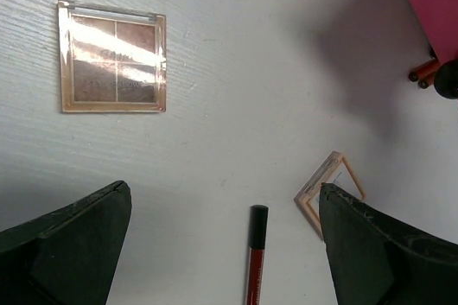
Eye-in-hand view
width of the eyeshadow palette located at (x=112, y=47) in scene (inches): 3
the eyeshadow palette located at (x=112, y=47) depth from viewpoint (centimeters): 23
